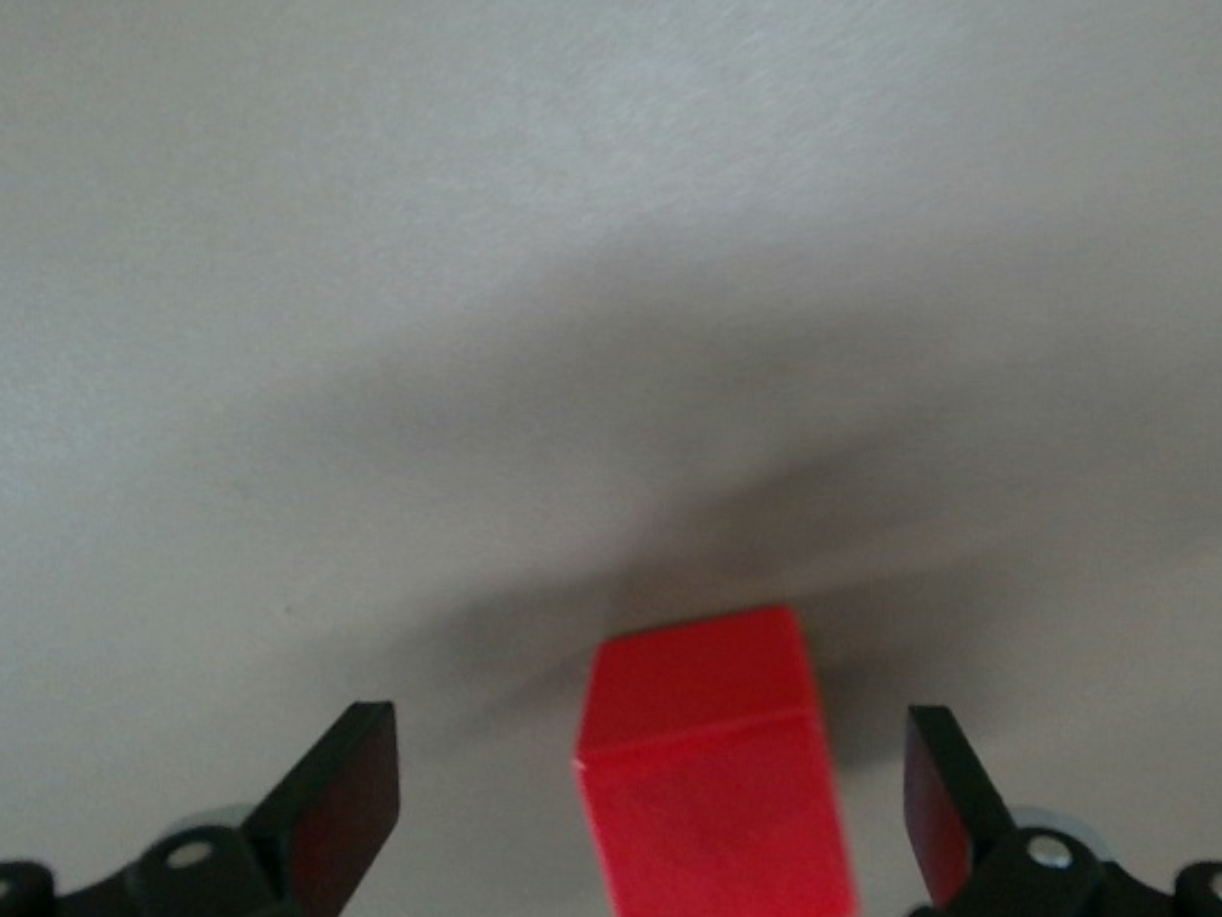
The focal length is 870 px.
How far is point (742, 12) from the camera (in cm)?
18.2
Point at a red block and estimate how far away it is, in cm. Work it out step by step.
Position in the image: (704, 757)
Edge pixels: (586, 805), (828, 759)
Size in the image = √((828 - 586)² + (805 - 759)²) = 246 px
Physical size ≈ 4.9 cm
Depth = focal length · physical size / size in the image = 870 · 4.9 / 246 = 17.3 cm
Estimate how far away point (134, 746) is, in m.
0.213
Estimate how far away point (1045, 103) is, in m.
0.188
